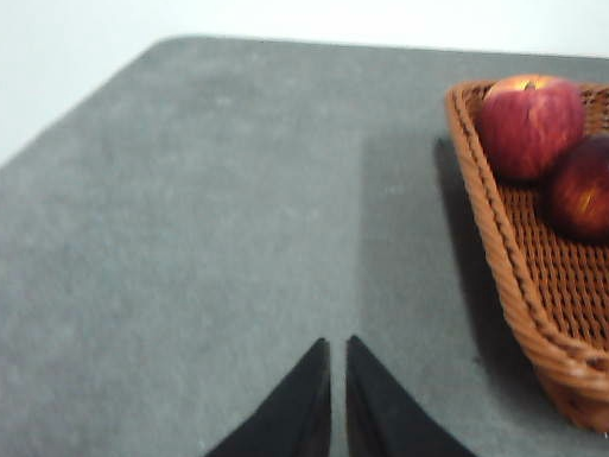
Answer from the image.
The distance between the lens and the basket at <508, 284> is 21 centimetres.
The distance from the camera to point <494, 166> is 37 centimetres.
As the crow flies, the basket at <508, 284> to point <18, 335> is 24 centimetres.
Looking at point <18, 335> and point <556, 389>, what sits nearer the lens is point <556, 389>.
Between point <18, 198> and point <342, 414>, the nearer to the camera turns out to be point <342, 414>.
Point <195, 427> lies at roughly 23 centimetres from the camera.
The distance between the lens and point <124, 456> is 22 centimetres.
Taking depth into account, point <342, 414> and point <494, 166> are 21 centimetres apart.
